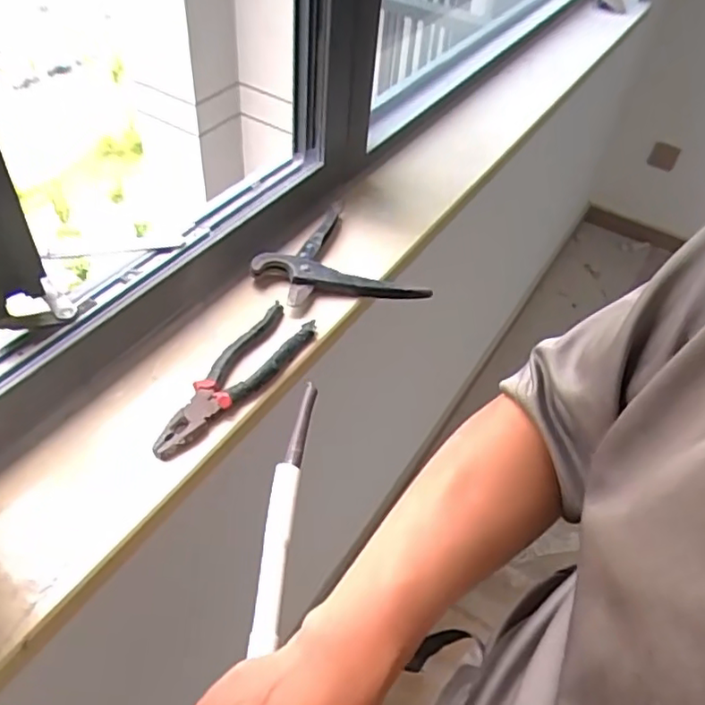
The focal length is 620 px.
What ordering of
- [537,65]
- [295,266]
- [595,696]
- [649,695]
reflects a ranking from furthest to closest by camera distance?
[537,65] → [295,266] → [595,696] → [649,695]

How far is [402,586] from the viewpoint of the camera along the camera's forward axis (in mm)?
339

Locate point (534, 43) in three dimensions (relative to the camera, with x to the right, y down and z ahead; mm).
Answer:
(330, -560, 1122)

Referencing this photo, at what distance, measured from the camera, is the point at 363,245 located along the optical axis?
0.76 m

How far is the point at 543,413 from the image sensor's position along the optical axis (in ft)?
1.23

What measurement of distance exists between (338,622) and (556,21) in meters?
1.21

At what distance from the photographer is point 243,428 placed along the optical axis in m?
0.56

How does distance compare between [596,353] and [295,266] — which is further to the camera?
[295,266]

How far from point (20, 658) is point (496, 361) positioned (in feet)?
6.06

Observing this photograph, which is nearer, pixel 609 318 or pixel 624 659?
pixel 624 659

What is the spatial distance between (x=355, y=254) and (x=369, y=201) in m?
0.08

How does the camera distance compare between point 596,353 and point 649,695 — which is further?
point 596,353

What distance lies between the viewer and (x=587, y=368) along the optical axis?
1.110ft

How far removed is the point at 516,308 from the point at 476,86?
1.14 metres

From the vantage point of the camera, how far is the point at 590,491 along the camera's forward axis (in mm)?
304

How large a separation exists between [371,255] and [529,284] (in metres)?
1.35

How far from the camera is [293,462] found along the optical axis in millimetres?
454

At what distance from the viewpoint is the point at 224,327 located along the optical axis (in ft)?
2.06

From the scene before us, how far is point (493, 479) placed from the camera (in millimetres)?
368

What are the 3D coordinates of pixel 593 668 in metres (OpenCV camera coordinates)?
(0.097, 0.128, 0.250)

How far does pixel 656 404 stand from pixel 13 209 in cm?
48.3

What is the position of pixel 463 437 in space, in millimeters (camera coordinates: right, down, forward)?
(72, 55, 400)

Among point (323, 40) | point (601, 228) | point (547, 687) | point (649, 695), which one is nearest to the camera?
point (649, 695)
